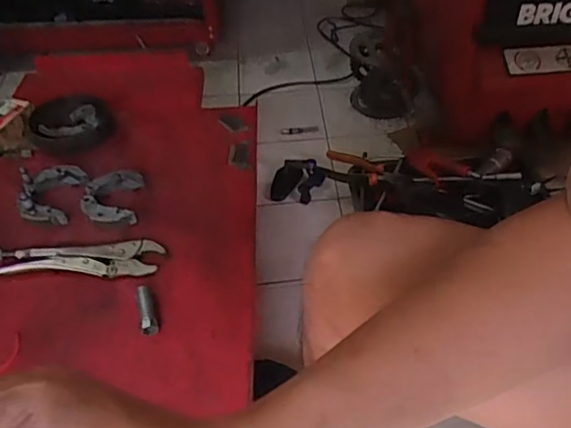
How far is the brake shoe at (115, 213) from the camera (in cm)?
84.6
